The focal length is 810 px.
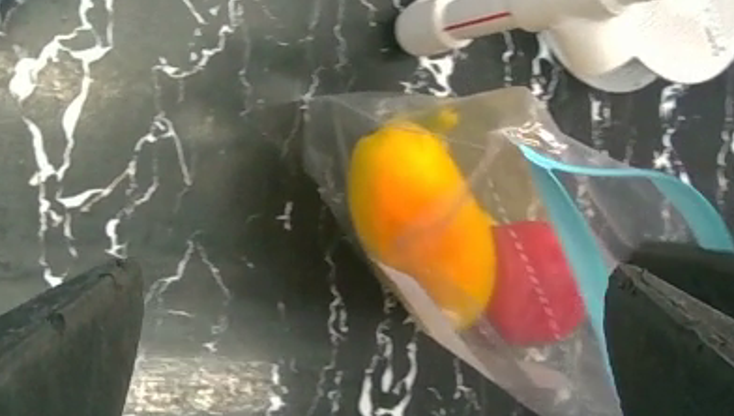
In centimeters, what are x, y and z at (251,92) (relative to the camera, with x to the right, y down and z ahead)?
(-6.5, -6.6, 46.3)

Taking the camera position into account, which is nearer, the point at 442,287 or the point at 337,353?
the point at 442,287

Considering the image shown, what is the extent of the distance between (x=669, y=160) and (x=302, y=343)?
0.372 metres

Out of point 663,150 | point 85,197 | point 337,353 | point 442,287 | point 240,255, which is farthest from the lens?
point 663,150

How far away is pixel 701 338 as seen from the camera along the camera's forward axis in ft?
0.345

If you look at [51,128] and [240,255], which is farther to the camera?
[240,255]

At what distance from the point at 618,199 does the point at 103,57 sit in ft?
0.869

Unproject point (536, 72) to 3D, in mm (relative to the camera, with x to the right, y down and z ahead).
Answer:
(125, -100, 589)

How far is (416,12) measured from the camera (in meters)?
0.489

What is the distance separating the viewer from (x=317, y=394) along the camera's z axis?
49.0 cm

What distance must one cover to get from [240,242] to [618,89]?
33.8 cm

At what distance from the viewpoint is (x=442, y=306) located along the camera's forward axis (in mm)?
385

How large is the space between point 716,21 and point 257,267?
394 mm

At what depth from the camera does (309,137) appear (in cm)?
48.4

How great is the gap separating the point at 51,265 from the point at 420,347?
23.9 centimetres

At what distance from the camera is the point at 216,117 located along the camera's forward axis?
1.483 ft

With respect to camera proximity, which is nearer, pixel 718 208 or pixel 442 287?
pixel 442 287

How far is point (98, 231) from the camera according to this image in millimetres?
417

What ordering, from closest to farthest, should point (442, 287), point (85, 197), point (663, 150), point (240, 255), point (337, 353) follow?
point (442, 287), point (85, 197), point (240, 255), point (337, 353), point (663, 150)

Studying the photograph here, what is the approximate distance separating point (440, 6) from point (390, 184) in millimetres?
139

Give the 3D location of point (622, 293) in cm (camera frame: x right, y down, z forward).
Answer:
(4.4, 1.4, 13.7)

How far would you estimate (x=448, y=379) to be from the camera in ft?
1.793

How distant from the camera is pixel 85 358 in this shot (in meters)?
0.123
